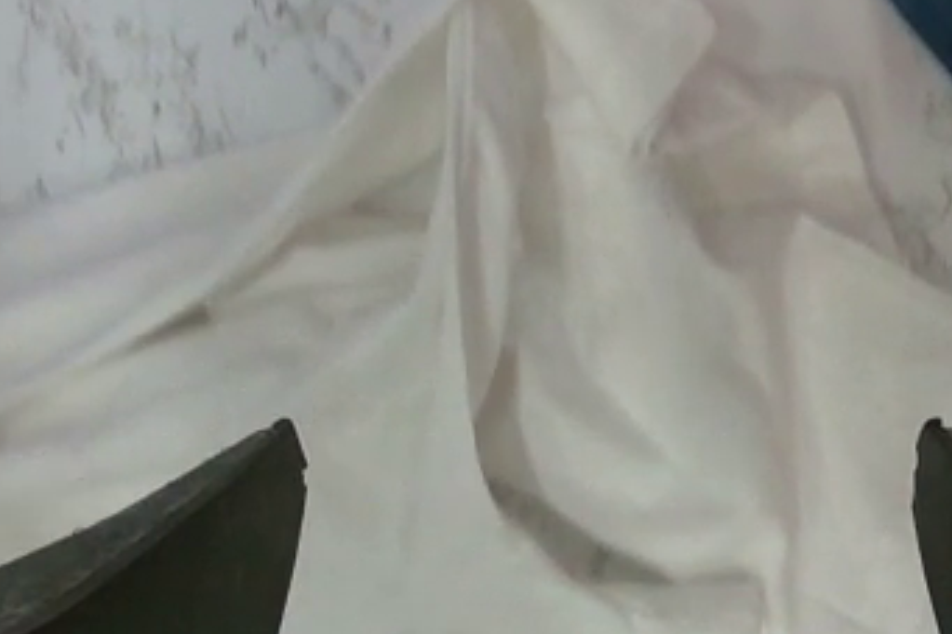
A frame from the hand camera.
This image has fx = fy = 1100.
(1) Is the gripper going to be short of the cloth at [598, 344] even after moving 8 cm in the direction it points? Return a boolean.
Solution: True
